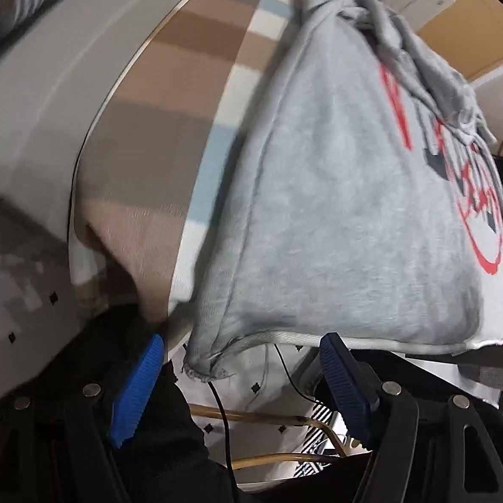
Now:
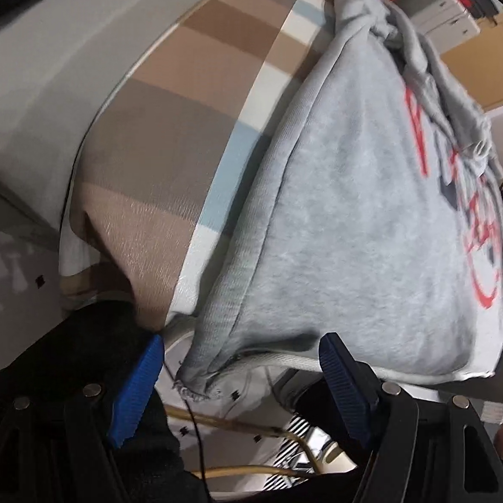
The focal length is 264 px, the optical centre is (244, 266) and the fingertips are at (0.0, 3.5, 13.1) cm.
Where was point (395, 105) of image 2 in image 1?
[370, 84]
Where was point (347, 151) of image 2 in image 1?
[321, 136]
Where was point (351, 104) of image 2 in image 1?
[321, 91]
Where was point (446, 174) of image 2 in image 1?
[432, 145]
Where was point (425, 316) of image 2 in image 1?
[424, 285]
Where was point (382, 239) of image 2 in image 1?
[367, 214]
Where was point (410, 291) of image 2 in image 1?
[403, 261]
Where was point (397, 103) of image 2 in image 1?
[373, 83]
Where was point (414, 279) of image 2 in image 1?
[407, 250]
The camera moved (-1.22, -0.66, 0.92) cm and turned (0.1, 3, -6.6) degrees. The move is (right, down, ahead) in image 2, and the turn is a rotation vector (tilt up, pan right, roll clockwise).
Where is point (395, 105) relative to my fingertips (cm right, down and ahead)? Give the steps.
Match in image 1: (370, 84)
Lens distortion: too large to triangulate
Depth ~ 17.5 cm
Right of the camera ~ 13.8 cm
Down from the camera ~ -14.7 cm
Offset = (right, down, depth) - fingertips = (13.8, -14.7, 17.5) - (0.0, 3.5, 13.1) = (13.8, -18.2, 4.4) cm
Would closing now pinch that exact spot? no
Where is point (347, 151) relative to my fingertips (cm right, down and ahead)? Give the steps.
Match in image 1: (321, 136)
Lens distortion: significant, but it mostly cancels in the depth
With the camera's turn undone = (321, 136) rotated by (-0.1, -3, 6.6) degrees = (320, 147)
Shift in x = 320 - 347 = -27 px
Pixels from centre = 320 - 244 = 76 px
Depth = (focal length * move right - pixels from centre * move ahead) / shift = (264 * (-1.22) - 76 * 0.92) / (-27) = (-322.08 - 69.92) / (-27) = -392 / (-27) = 14.5 cm
Right of the camera ~ 6.5 cm
Down from the camera ~ -7.2 cm
Offset = (right, down, depth) - fingertips = (6.5, -7.2, 14.5) - (0.0, 3.5, 13.1) = (6.5, -10.7, 1.4) cm
Would closing now pinch that exact spot? no
